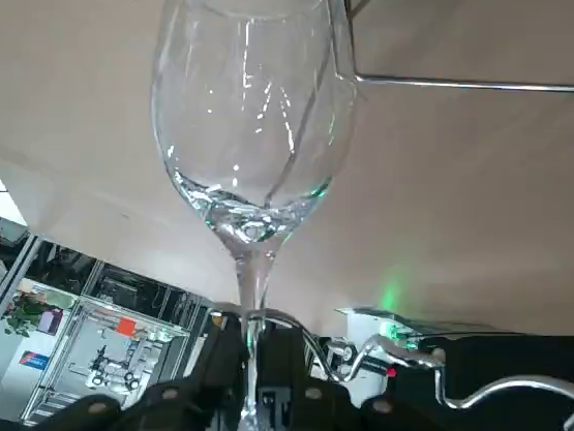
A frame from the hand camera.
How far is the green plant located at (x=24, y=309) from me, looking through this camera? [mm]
Around 5385 mm.
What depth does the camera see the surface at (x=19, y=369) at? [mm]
6334 mm or so.
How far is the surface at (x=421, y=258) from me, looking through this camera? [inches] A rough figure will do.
I'd estimate 27 in.
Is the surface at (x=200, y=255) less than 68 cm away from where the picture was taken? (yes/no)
No
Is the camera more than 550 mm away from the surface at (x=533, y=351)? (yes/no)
Yes
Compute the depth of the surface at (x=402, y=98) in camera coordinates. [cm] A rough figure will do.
36 cm.
